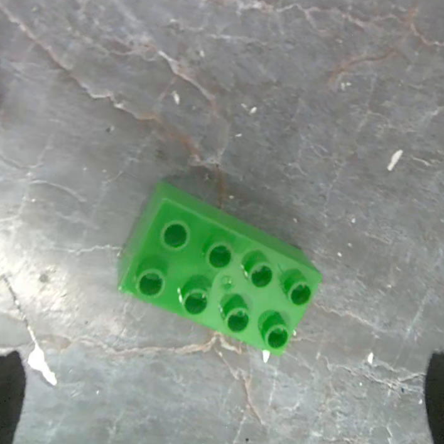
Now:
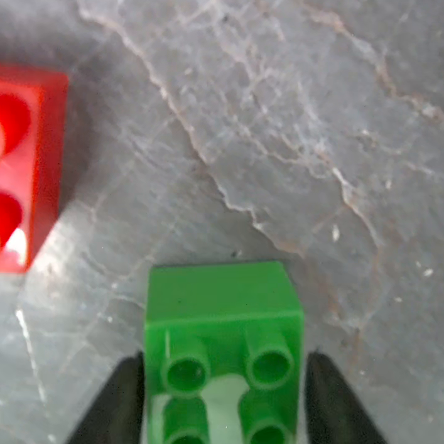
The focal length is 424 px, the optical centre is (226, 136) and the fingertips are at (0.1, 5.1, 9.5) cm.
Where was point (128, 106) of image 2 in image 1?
[0, 42]
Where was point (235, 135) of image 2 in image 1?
[82, 44]
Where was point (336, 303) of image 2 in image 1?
[194, 148]
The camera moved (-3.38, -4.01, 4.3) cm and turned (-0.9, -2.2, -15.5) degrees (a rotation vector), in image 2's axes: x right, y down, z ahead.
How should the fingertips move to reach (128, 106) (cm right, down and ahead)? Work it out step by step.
Same point in image 1: (0, 42)
Lens distortion: small
With the camera's turn undone = (0, 42) rotated by (0.9, 2.2, 15.5) degrees = (53, -17)
Parallax in y = -17 - 106 = -123 px
Pixels from centre = -17 - 136 = -153 px
Depth = (focal length * move down - pixels from centre * move ahead) / parallax = (424 * (-4.01) - (-153) * 4.3) / (-123) = (-1700.24 - (-657.9)) / (-123) = -1042.34 / (-123) = 8.5 cm
Right of the camera = (x - centre x) * depth / focal length = (128 - 226) * 8.5 / 424 = -2.0 cm
Down from the camera = (y - centre y) * depth / focal length = (106 - 136) * 8.5 / 424 = -0.6 cm
From the fingertips = (right, down, depth) - fingertips = (-2.0, -0.6, 8.5) - (0.1, 5.1, 9.5) = (-2.1, -5.7, -1.0) cm
If I closed now, would that point be between the fingertips? no
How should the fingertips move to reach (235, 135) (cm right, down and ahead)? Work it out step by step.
Same point in image 1: (82, 44)
Lens distortion: small
With the camera's turn undone = (82, 44) rotated by (0.9, 2.2, 15.5) degrees = (130, 5)
Parallax in y = 5 - 135 = -130 px
Pixels from centre = 5 - 136 = -131 px
Depth = (focal length * move down - pixels from centre * move ahead) / parallax = (424 * (-4.01) - (-131) * 4.3) / (-130) = (-1700.24 - (-563.3)) / (-130) = -1136.94 / (-130) = 8.7 cm
Right of the camera = (x - centre x) * depth / focal length = (235 - 226) * 8.7 / 424 = 0.2 cm
Down from the camera = (y - centre y) * depth / focal length = (135 - 136) * 8.7 / 424 = 0.0 cm
From the fingertips = (right, down, depth) - fingertips = (0.2, 0.0, 8.7) - (0.1, 5.1, 9.5) = (0.1, -5.1, -0.8) cm
If I closed now, would that point be between the fingertips? no
